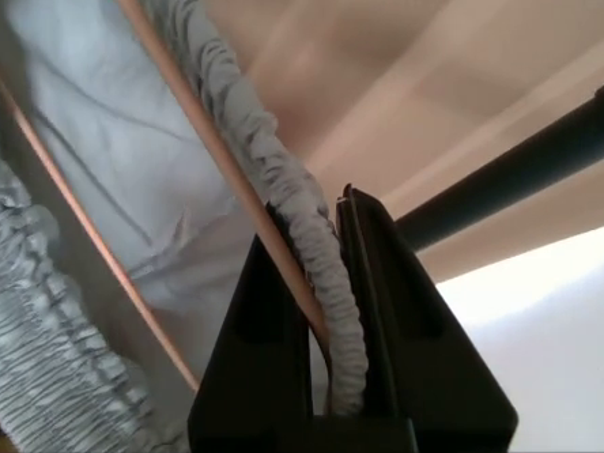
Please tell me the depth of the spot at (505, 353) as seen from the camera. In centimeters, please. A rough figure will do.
90 cm

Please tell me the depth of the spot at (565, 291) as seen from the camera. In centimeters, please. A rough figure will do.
83 cm

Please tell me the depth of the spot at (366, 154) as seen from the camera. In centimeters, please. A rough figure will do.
72 cm

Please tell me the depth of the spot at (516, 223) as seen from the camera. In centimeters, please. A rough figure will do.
87 cm

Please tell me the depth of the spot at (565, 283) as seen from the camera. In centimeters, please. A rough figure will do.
83 cm

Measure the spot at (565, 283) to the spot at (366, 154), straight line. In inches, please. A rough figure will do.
18 in

